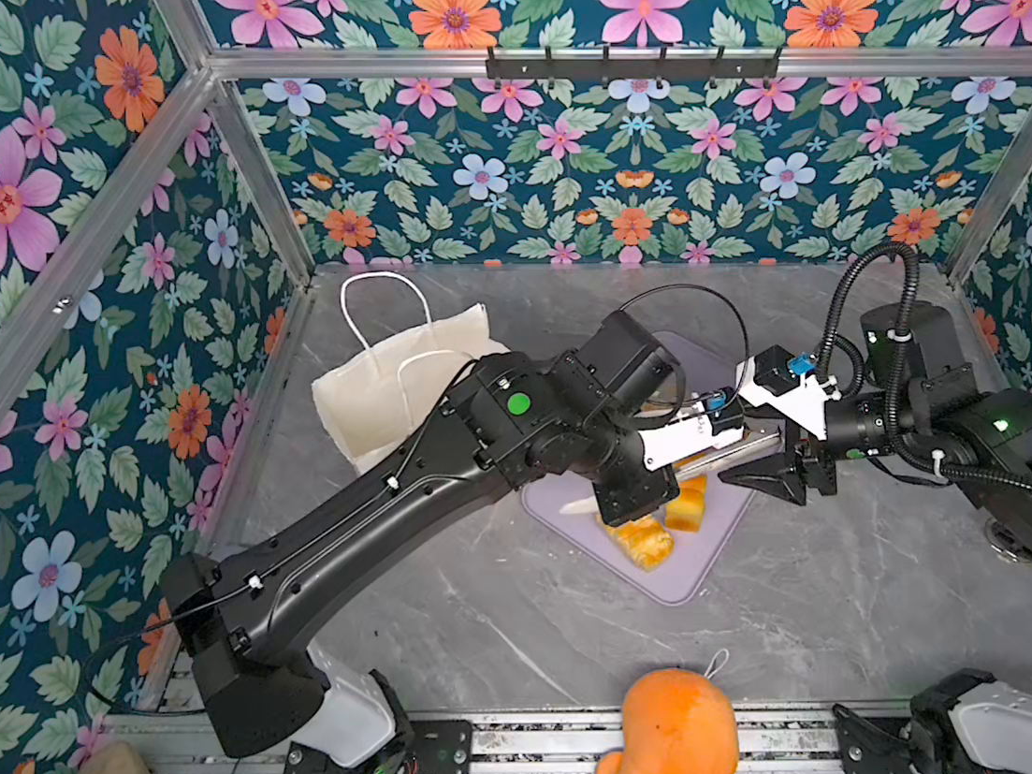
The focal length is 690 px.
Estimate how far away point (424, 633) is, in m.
0.854
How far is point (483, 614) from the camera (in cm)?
86.3
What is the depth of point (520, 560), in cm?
90.7
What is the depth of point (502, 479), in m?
0.449
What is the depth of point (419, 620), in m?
0.862
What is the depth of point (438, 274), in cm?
124.7
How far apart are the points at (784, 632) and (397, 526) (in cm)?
60.2
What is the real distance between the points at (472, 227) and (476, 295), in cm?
11.9
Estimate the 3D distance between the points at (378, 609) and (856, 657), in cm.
59.6
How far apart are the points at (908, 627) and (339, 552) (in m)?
0.730
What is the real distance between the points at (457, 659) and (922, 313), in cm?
66.1
